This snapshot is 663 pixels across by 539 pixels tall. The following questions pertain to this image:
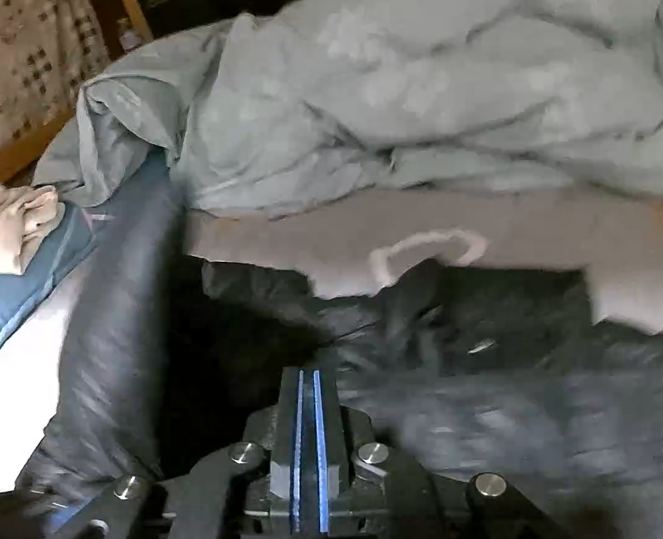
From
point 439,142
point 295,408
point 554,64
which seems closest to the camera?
point 295,408

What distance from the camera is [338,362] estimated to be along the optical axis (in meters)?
0.24

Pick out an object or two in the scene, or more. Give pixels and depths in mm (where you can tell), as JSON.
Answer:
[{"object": "crumpled light blue duvet", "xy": [431, 82], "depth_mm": 402}, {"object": "blue pillow", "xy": [19, 284], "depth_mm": 451}, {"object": "jacket", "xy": [554, 420]}]

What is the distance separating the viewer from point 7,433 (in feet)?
0.90

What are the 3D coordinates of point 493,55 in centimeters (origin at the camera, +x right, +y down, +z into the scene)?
(20.2, -26.2, 38.0)

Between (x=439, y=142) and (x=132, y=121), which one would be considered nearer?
(x=439, y=142)

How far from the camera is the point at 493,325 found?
253 millimetres

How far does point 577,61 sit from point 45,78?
114.5 cm

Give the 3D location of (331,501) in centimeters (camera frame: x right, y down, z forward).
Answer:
(0.1, 4.4, 6.2)

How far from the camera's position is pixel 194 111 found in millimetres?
629

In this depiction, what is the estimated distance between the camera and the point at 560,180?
0.39 meters

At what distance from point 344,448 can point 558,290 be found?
0.790ft

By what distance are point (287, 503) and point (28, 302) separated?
0.62m

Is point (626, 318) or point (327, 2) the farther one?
point (327, 2)

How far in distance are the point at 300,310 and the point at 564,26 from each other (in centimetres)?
54.5

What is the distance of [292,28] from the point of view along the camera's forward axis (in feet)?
1.82

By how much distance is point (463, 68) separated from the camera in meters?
0.38

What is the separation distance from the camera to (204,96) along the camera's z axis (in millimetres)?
622
